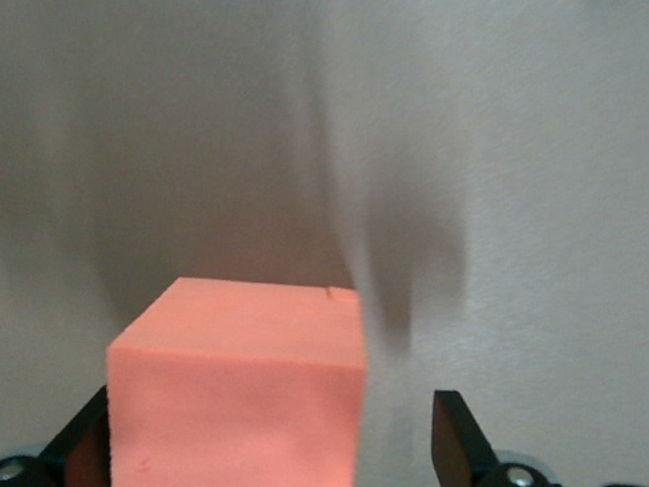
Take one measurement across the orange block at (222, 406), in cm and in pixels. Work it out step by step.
Physical span ≈ 5.7 cm
Opposite edges: (109, 406), (360, 406)
Apparent span = 360 − 109 = 251 px
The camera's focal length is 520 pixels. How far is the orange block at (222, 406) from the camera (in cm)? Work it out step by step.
Distance from the camera = focal length × physical span / apparent span = 520 × 5.7 / 251 = 11.8 cm
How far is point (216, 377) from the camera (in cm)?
11.4
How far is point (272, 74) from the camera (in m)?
0.162
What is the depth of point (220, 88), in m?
0.163
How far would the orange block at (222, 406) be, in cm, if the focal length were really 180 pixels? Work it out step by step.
Distance from the camera = focal length × physical span / apparent span = 180 × 5.7 / 251 = 4.1 cm
